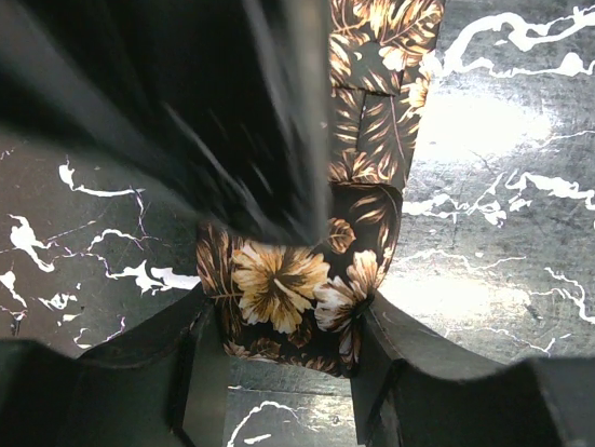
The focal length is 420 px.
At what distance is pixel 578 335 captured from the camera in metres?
0.156

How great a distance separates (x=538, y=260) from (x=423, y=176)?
5.3 cm

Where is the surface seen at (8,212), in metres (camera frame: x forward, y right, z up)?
(0.151, -0.105, 0.004)

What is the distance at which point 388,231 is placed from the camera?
0.104m

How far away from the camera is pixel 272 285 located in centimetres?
10.2

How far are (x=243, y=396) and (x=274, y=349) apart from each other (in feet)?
0.222

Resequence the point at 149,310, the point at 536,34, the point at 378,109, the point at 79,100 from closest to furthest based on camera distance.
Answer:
the point at 79,100
the point at 378,109
the point at 536,34
the point at 149,310

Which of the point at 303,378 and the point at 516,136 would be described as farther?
the point at 303,378

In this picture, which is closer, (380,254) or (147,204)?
(380,254)

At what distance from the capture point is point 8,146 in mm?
147

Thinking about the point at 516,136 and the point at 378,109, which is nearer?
the point at 378,109

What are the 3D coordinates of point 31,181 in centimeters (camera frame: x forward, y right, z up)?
(14.9, -9.5, 1.5)

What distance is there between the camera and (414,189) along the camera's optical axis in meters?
0.146

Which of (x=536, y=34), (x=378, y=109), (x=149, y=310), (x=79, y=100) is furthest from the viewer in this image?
(x=149, y=310)

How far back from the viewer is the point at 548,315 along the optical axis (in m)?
0.155

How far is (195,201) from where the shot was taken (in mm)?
71

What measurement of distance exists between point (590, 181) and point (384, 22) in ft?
0.332

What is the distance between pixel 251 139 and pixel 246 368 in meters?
0.121

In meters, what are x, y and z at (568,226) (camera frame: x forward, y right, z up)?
(0.148, 0.096, -0.001)

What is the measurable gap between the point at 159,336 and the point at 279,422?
103 mm

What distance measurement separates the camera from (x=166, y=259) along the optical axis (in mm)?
154

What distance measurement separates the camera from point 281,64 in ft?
0.183
